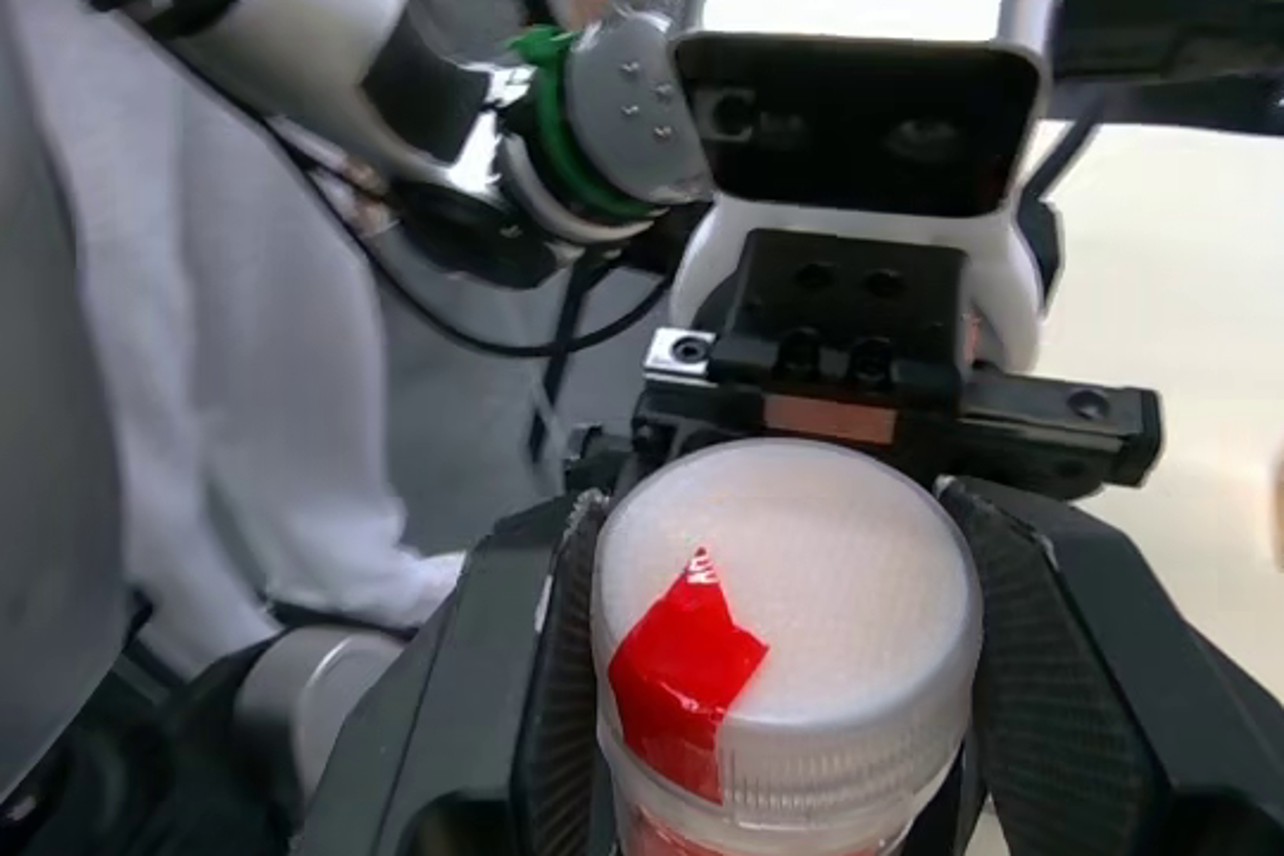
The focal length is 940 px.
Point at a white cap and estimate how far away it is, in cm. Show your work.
Pixel: (840, 564)
Endpoints: (595, 634), (974, 666)
Size in the image = √((974 - 595)² + (666 - 634)²) = 380 px
True size ≈ 3.3 cm
Depth = focal length · true size / size in the image = 940 · 3.3 / 380 = 8.2 cm
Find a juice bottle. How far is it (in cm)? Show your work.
Pixel: (788, 595)
Endpoints: (601, 730), (957, 747)
Size in the image = √((957 - 601)² + (747 - 730)²) = 356 px
True size ≈ 3.2 cm
Depth = focal length · true size / size in the image = 940 · 3.2 / 356 = 8.4 cm
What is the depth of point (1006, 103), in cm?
9.7
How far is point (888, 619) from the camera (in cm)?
8.1
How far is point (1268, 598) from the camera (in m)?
0.319
